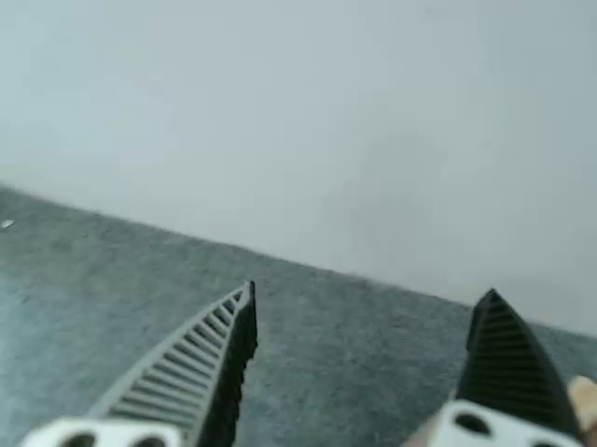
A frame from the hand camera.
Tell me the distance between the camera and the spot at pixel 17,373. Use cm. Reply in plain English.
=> Somewhere near 32.5 centimetres.
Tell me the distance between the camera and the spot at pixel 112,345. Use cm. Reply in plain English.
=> Somewhere near 35.8 centimetres.
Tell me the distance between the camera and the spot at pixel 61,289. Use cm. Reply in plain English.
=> Somewhere near 38.8 centimetres.
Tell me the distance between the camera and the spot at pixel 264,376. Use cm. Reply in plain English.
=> Somewhere near 37.4 centimetres.
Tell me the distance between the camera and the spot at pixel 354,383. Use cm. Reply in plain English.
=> Somewhere near 39.3 centimetres.
